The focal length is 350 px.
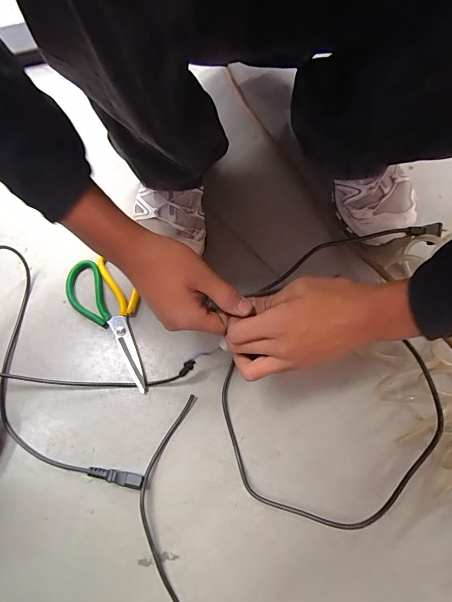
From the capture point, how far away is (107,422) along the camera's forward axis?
43.3cm

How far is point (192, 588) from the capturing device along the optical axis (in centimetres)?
36.6

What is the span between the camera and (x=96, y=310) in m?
0.491

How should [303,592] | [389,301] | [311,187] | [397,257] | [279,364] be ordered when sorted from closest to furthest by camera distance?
[389,301], [279,364], [303,592], [397,257], [311,187]

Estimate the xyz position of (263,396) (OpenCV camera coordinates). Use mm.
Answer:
(47, 124, 442)

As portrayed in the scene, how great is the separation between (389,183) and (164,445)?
17.84 inches

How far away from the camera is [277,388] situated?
1.459 ft

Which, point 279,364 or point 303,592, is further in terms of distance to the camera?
point 303,592

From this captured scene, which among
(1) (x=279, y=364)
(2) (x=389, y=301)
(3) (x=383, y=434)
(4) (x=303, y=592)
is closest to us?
(2) (x=389, y=301)

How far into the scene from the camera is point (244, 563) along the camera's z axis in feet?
1.243

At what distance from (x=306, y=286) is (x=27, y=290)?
407mm

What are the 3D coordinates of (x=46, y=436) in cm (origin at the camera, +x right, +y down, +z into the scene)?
(-23.3, 17.7, 42.5)

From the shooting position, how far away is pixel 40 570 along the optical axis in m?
0.368

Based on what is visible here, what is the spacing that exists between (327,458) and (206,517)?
163mm

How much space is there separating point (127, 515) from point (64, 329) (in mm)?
259

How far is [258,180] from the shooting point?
1.872 ft

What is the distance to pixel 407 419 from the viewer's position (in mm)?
441

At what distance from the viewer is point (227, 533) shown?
38.9cm

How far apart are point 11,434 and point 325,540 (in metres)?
0.411

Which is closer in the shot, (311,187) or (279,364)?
(279,364)

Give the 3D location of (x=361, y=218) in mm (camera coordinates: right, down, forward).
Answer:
(183, -110, 498)

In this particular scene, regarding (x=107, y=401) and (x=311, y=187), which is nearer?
(x=107, y=401)

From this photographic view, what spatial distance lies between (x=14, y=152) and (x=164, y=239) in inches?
4.85
